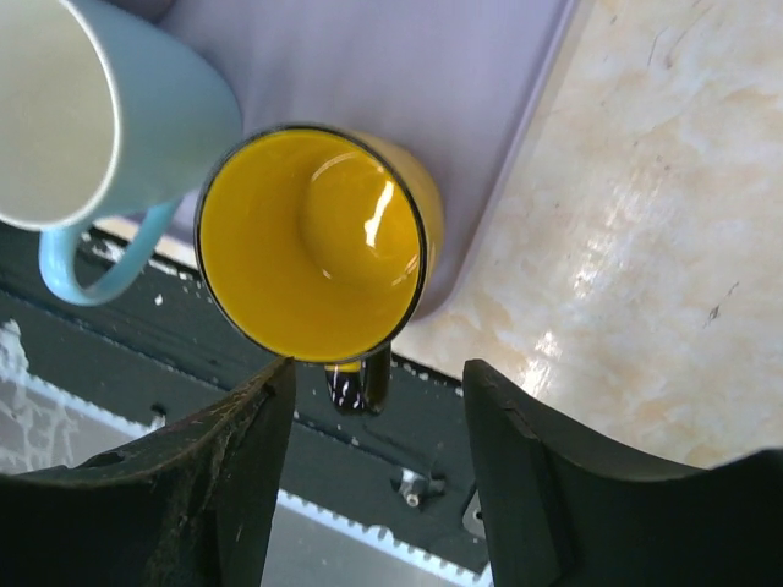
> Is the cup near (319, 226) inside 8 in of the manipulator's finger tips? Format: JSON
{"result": true}
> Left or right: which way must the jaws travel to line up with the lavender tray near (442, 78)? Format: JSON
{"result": "right"}
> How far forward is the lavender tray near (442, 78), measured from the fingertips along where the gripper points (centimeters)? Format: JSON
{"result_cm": 14}
